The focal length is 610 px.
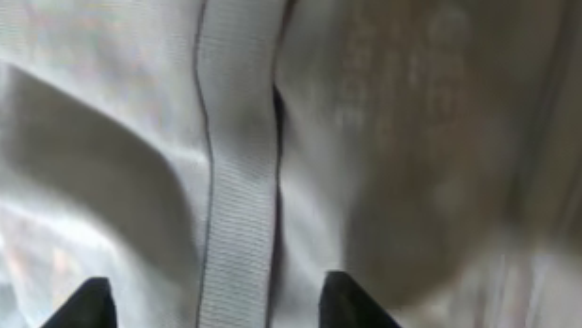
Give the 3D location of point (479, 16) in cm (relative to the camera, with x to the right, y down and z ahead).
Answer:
(3.9, -3.1, 13.2)

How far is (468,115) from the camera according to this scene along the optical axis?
5.52 inches

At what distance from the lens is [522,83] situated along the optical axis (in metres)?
0.14

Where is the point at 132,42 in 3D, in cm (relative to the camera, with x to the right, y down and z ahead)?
(-4.0, -3.0, 14.8)

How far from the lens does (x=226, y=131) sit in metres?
0.15

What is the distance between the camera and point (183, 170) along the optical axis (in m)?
0.16

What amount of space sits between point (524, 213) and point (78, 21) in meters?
0.12

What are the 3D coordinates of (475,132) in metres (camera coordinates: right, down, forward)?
(0.040, -0.007, 0.141)

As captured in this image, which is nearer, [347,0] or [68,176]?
[347,0]

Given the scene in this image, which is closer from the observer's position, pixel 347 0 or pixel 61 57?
pixel 347 0

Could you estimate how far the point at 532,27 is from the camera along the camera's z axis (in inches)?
5.16

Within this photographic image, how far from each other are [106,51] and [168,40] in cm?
1.9

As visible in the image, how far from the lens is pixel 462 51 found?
13.5 centimetres

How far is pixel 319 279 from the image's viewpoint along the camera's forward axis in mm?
160

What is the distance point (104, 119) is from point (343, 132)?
66 millimetres

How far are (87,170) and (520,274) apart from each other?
111mm

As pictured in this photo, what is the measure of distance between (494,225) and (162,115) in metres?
0.08

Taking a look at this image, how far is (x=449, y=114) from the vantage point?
141mm

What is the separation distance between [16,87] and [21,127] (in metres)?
0.01

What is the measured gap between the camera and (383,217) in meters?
0.15
